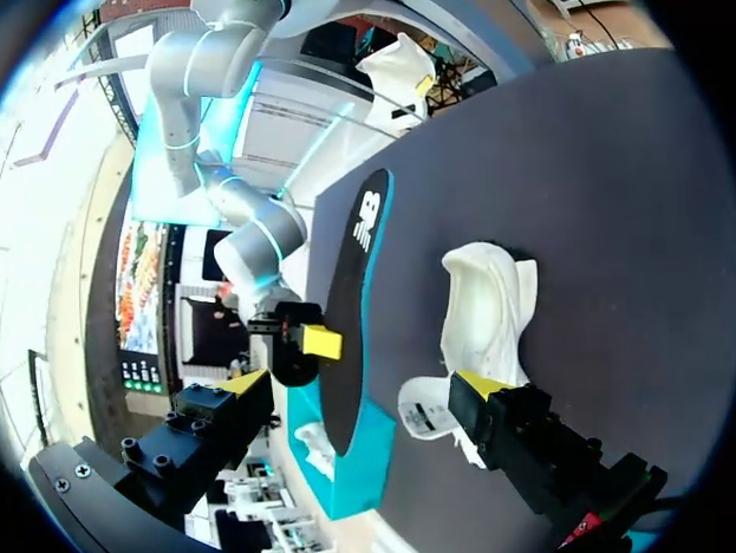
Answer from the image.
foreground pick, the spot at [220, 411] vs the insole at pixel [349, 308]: The spot at [220, 411]
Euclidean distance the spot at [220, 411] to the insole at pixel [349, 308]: 5.7 inches
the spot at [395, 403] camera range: 18.5 inches
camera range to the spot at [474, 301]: 11.4 inches
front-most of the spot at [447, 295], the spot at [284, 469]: The spot at [447, 295]
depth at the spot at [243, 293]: 16.1 inches
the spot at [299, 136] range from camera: 140.4 inches
